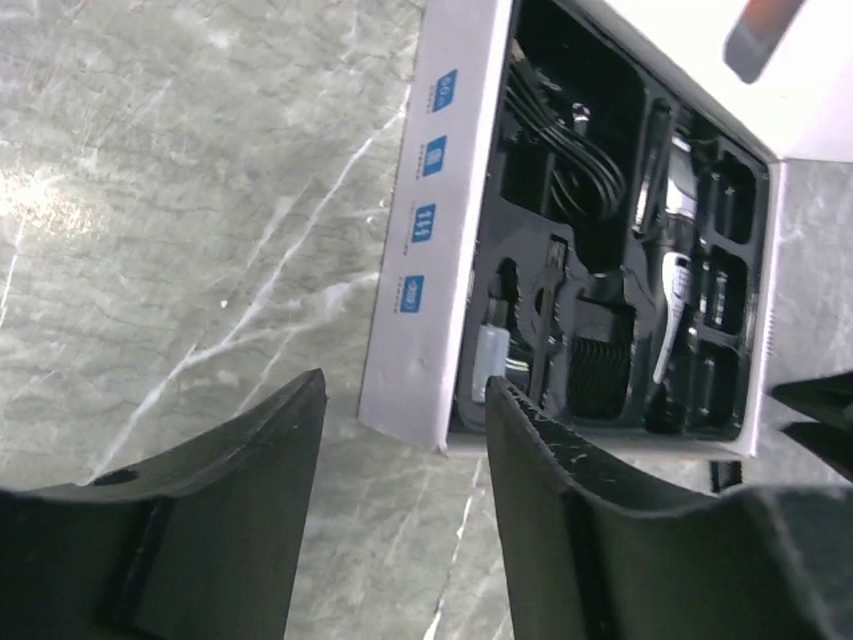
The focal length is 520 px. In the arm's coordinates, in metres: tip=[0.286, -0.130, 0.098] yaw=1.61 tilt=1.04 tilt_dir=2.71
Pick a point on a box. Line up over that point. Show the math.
Box: at (455, 160)
Where the gripper would land: (284, 364)
Error right in the picture: about 0.047 m
Error up in the picture: about 0.081 m
Picture right, in the arm's axes = (cos(yaw), sin(yaw)) = (cos(1.61), sin(1.61)) = (-0.039, 0.999)
Picture up, in the arm's axes = (-sin(yaw), cos(yaw)) = (-0.999, -0.039)
Move = error right * picture right + error up * picture up = 0.047 * (-0.039, 0.999) + 0.081 * (-0.999, -0.039) = (-0.083, 0.044) m
Target = tip + move = (0.286, -0.130) + (-0.083, 0.044) = (0.203, -0.086) m
Distance to move = sqrt((-0.083)^2 + 0.044^2) = 0.094 m
Lined up already (within 0.02 m)? 0.094 >= 0.02, so no
